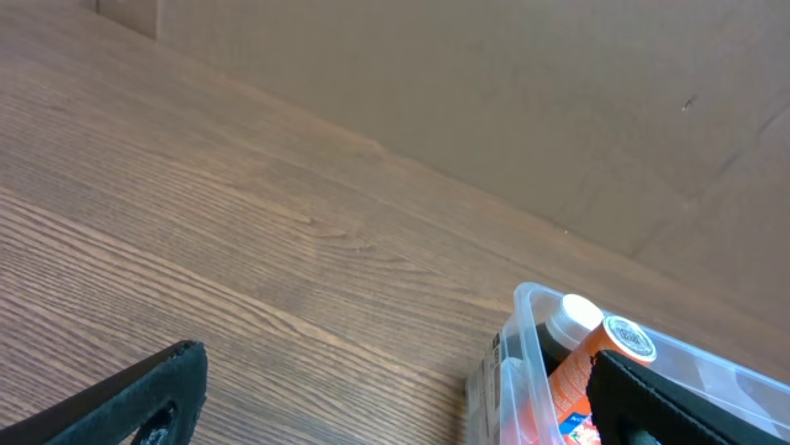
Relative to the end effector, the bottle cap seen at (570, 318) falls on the right.
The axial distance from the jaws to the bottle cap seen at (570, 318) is 4.6 in.
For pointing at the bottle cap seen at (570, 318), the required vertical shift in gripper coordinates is down.
